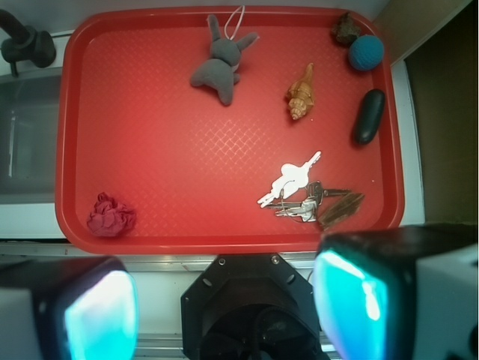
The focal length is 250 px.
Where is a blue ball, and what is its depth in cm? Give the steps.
Position in the image: (365, 52)
Opposite edges: (348, 52), (384, 52)
Apparent size = 384 - 348 = 36 px
True size: about 4.3 cm
Depth = focal length * true size / apparent size = 250 * 4.3 / 36 = 29.9 cm
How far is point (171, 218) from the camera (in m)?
0.296
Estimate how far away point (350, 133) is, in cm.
30.8
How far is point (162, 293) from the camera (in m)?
0.290
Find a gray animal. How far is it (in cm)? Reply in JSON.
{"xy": [220, 61], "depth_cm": 28.1}
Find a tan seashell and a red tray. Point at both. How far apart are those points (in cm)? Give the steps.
Tan seashell: at (301, 92), depth: about 28.2 cm
Red tray: at (224, 187), depth: about 30.0 cm
Difference across the image: about 14.1 cm
Depth difference = 30.0 - 28.2 = 1.8 cm
Straight-line distance = sqrt(difference across the image^2 + depth difference^2) = sqrt(14.1^2 + 1.8^2) = 14.2 cm
